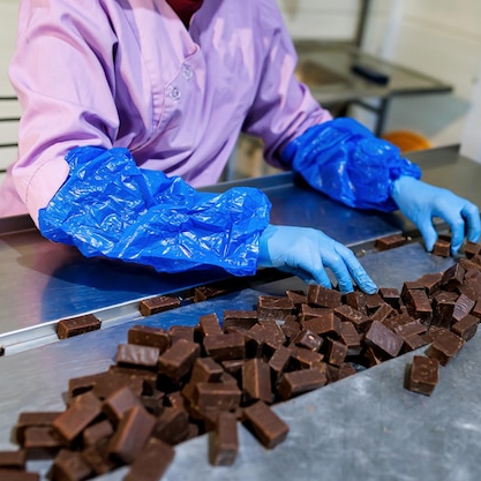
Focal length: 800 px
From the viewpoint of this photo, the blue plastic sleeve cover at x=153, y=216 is 104.0 cm away.
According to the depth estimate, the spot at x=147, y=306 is 105.8 cm from the camera.
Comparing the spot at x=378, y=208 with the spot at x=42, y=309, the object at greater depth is the spot at x=378, y=208.
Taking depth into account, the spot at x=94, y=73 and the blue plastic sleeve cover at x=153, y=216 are 21.5 cm apart.
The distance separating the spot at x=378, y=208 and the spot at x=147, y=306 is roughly 52.5 cm.
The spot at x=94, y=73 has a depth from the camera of 107.8 cm.
